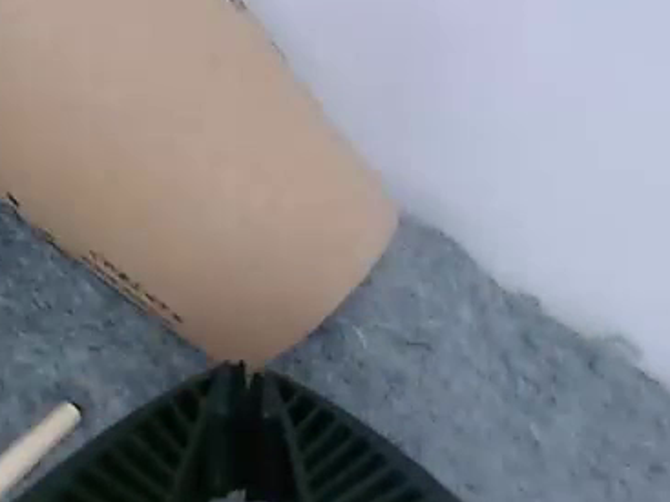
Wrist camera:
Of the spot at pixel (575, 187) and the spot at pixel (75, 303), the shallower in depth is the spot at pixel (75, 303).
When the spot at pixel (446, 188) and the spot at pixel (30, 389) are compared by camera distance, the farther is the spot at pixel (446, 188).
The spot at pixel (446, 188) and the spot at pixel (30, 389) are 14.2cm apart.
